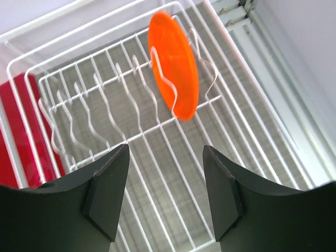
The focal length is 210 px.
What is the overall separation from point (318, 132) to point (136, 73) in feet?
1.096

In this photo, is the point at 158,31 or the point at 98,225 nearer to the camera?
the point at 98,225

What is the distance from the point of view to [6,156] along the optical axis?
357 mm

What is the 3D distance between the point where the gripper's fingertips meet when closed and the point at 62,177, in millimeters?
76

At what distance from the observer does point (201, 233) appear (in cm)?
31.9

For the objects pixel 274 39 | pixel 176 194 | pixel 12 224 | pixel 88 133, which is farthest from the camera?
pixel 274 39

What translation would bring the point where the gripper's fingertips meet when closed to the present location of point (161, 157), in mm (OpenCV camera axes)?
(-9, 35, 195)

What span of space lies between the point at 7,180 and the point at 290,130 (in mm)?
489

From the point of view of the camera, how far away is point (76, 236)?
0.230 ft

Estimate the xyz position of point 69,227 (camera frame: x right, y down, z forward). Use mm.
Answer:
(-31, 32, 64)

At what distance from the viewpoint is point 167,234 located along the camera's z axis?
32.0 cm

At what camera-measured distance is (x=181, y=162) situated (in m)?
0.340

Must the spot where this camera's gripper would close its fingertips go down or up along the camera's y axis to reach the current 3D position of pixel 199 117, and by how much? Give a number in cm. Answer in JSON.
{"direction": "up", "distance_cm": 3.2}

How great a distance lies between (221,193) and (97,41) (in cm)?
36.3

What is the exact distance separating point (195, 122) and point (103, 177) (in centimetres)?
27.1

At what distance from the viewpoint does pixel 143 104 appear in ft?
1.188

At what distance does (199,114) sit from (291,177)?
0.178 meters

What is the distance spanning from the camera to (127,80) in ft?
1.224

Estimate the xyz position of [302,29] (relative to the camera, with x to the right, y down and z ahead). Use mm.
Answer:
(217, -157, 330)

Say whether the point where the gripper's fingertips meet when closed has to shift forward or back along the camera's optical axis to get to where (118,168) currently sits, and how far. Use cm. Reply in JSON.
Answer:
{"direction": "back", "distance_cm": 3.2}

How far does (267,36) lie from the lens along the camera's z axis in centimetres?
39.4

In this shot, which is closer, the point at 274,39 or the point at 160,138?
the point at 160,138

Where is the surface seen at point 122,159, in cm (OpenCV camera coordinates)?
(-2.9, 2.1, 12.9)

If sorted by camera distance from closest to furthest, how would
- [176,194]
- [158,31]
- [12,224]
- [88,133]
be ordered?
[12,224] < [158,31] < [176,194] < [88,133]

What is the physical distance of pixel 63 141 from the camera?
0.357 m

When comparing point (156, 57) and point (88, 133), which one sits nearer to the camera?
point (156, 57)

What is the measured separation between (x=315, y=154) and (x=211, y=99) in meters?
0.194
